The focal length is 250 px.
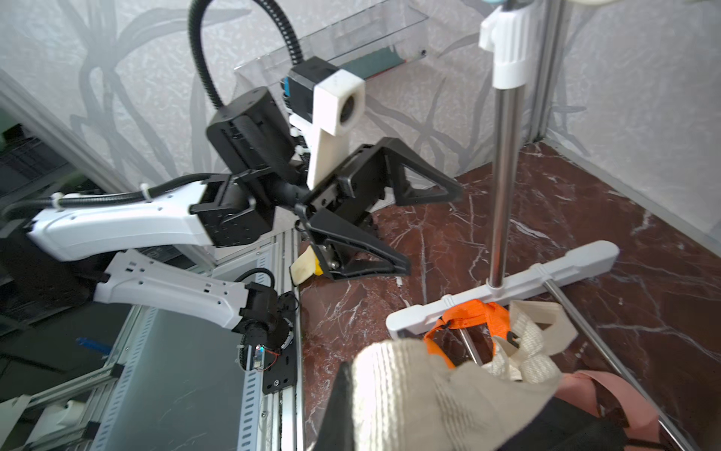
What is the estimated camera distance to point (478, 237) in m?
0.547

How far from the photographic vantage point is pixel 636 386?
0.307 meters

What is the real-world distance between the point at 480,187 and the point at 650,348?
0.387 meters

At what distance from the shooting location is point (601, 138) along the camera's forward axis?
1.784 feet

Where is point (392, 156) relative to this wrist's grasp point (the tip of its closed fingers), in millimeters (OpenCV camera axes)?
(37, -112, 141)

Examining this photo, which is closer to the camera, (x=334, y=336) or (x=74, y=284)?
(x=74, y=284)

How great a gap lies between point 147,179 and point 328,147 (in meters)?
0.632

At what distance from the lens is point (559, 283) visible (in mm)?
421

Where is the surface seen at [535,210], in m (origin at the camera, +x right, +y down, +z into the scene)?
(0.393, -0.033, 0.541)

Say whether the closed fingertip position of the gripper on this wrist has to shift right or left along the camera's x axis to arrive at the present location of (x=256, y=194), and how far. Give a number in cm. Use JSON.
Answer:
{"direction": "left", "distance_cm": 10.7}

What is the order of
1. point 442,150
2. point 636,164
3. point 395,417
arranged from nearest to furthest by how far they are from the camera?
point 395,417
point 636,164
point 442,150

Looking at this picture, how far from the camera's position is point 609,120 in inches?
20.20

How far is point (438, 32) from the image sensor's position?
0.526 metres

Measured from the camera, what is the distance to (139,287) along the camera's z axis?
0.350 metres

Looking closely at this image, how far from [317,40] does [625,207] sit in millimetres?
662

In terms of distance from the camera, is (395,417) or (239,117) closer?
(395,417)

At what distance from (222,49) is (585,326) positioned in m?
0.746

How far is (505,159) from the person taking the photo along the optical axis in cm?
26.0

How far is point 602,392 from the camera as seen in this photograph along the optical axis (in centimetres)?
33.3

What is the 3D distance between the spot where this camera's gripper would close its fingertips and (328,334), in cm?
46.2

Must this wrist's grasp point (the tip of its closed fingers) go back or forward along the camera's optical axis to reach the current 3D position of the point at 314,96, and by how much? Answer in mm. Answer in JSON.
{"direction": "forward", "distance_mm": 71}

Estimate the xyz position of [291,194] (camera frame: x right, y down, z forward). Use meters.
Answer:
(-0.065, -0.031, 0.268)

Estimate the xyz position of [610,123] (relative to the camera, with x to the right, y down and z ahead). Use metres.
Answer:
(0.524, -0.197, 0.513)

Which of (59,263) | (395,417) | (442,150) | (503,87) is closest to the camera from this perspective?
(395,417)

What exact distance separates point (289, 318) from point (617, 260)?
62.7 cm

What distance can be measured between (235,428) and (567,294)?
0.630m

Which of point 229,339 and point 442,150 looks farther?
point 442,150
